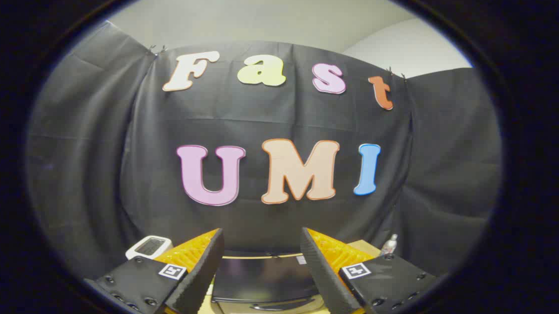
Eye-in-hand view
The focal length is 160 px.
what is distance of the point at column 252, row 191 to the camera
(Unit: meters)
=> about 0.701 meters
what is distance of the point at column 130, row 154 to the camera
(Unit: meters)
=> about 0.596 meters
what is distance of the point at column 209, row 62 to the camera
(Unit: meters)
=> about 0.681 meters
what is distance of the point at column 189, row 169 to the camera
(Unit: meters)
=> about 0.656 meters
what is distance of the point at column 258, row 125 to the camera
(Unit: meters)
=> about 0.711 meters
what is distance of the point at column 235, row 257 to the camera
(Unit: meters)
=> about 0.624 meters
